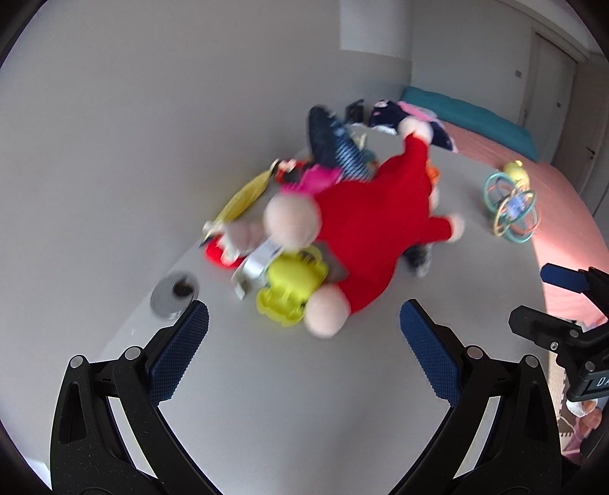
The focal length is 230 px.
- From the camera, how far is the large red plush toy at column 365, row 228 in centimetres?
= 19
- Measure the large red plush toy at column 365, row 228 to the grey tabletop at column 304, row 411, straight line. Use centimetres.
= 16
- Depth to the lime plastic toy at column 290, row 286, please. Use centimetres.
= 21
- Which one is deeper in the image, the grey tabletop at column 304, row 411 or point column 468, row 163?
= point column 468, row 163
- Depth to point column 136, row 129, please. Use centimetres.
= 17
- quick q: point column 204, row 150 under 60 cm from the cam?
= yes
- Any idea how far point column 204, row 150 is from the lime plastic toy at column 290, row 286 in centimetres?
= 21
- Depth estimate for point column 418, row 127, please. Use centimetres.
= 21
